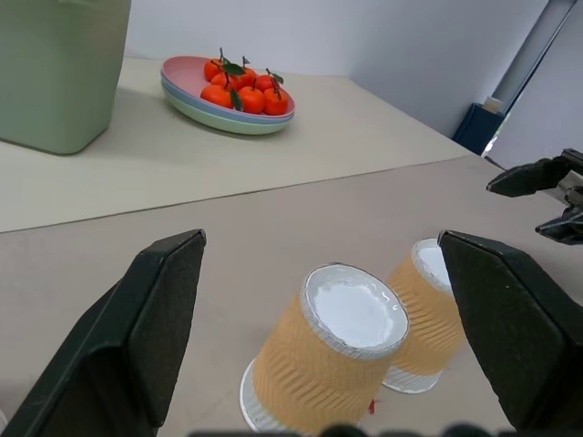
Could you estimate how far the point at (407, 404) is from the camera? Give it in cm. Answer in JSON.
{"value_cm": 21.9}

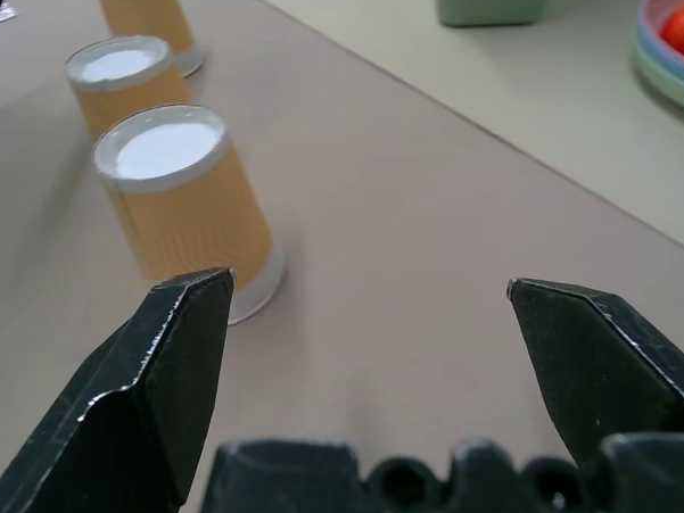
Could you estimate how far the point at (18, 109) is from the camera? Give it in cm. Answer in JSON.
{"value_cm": 36.2}

